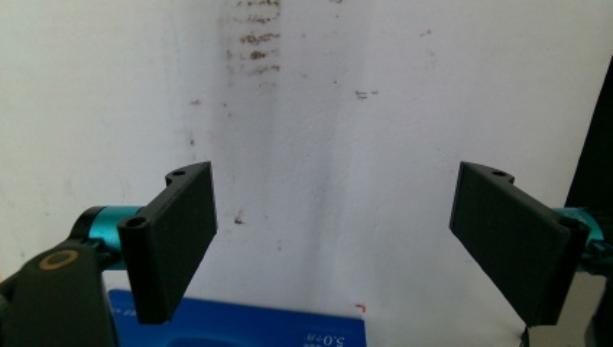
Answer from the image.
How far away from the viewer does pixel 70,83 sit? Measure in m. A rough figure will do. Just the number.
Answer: 0.24
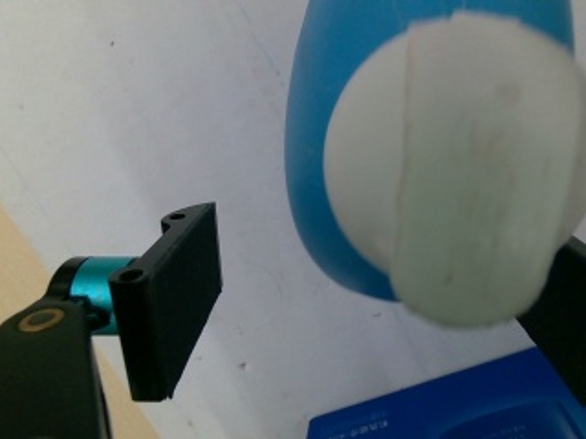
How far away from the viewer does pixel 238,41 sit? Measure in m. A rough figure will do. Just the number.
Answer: 0.22
